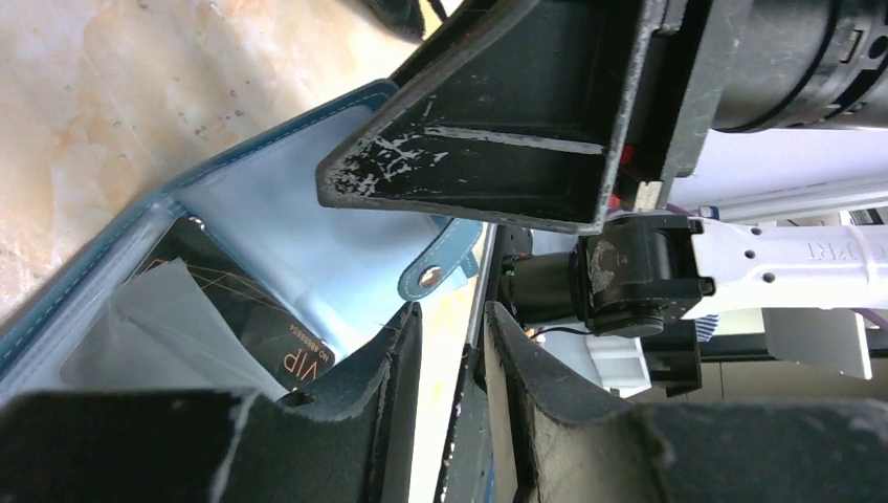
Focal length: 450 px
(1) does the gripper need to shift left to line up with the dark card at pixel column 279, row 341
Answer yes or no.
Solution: Yes.
